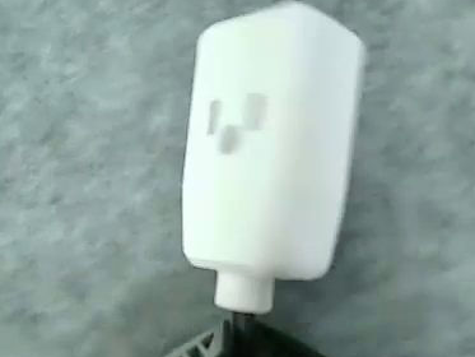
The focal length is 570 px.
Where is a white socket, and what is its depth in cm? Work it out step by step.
Pixel: (268, 145)
Endpoints: (252, 313), (286, 3)
Size in the image = √((286 − 252)² + (313 − 3)²) = 312 px
Real size ≈ 5.7 cm
Depth = focal length × real size ÷ size in the image = 570 × 5.7 ÷ 312 = 10.4 cm
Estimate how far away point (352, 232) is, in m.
0.121
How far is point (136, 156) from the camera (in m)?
0.134
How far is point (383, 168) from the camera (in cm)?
12.3
